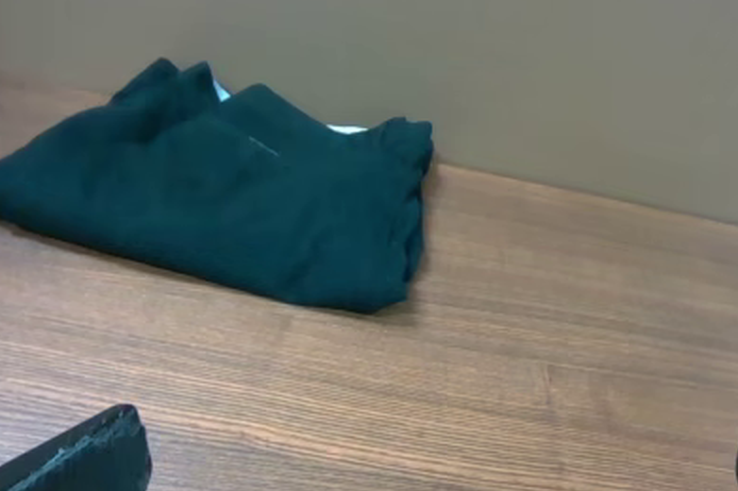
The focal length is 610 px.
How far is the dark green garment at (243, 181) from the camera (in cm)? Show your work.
Physical span ~ 27.4 cm
Endpoints: (47, 130), (421, 229)
Apparent span = sqrt((421 - 47)**2 + (229 - 130)**2) = 387 px
Depth = focal length * physical span / apparent span = 610 * 27.4 / 387 = 43.2 cm
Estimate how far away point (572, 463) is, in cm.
32.7
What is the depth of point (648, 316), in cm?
46.9
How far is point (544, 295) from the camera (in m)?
0.46
